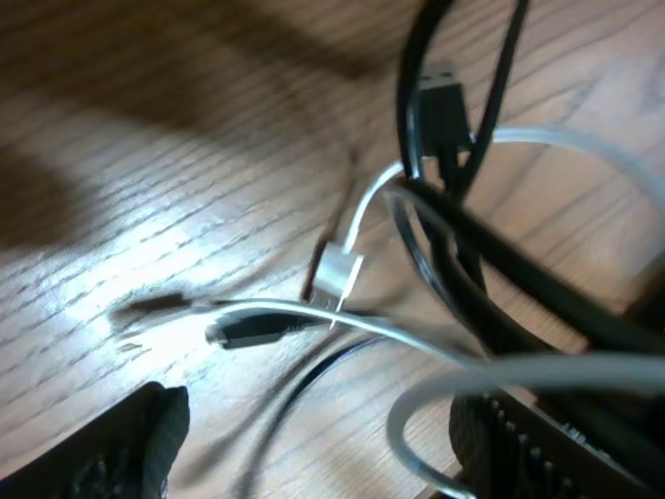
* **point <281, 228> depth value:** 14.9 cm
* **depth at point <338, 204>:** 15.8 cm
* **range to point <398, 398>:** 21.9 cm
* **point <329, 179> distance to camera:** 15.2 cm
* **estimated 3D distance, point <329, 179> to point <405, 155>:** 2.8 cm
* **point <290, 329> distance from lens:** 16.7 cm
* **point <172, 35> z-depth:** 11.1 cm
